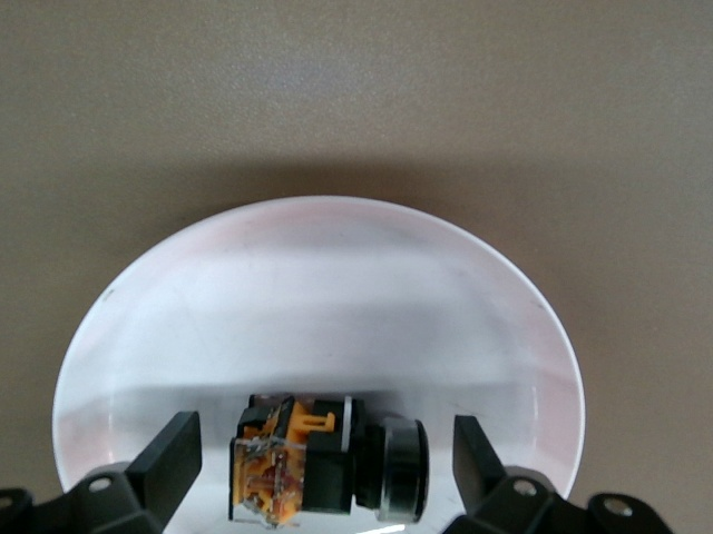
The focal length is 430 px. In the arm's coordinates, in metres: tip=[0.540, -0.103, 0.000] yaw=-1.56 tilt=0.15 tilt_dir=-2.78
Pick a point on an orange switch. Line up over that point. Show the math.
Orange switch: at (323, 456)
Where the gripper would land: (330, 425)
Offset right in the picture ≈ -0.003 m
Offset up in the picture ≈ 0.005 m, ignoring height (the point only appears below the landing spot because of the viewpoint)
Picture right, in the arm's axes = (cos(yaw), sin(yaw)) = (cos(-1.56), sin(-1.56)) = (0.011, -1.000)
Picture up, in the arm's axes = (-sin(yaw), cos(yaw)) = (1.000, 0.011)
Move = offset right × picture right + offset up × picture up = -0.003 × (0.011, -1.000) + 0.005 × (1.000, 0.011) = (0.005, 0.003) m
Goal = tip + move = (0.540, -0.103) + (0.005, 0.003) = (0.545, -0.100) m
Distance to move = √(0.005² + 0.003²) = 0.006 m
Lined up to begin with (within 0.02 m)? 0.006 < 0.02, so yes
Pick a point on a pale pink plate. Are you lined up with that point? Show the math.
Pale pink plate: at (323, 278)
Where the gripper would land: (330, 425)
Offset right in the picture ≈ -0.001 m
Offset up in the picture ≈ 0.058 m
Picture right, in the arm's axes = (cos(yaw), sin(yaw)) = (cos(-1.56), sin(-1.56)) = (0.011, -1.000)
Picture up, in the arm's axes = (-sin(yaw), cos(yaw)) = (1.000, 0.011)
Move = offset right × picture right + offset up × picture up = -0.001 × (0.011, -1.000) + 0.058 × (1.000, 0.011) = (0.058, 0.002) m
Goal = tip + move = (0.540, -0.103) + (0.058, 0.002) = (0.598, -0.101) m
Distance to move = √(0.058² + 0.002²) = 0.058 m
Lined up (within 0.02 m)? 0.058 ≥ 0.02, so no
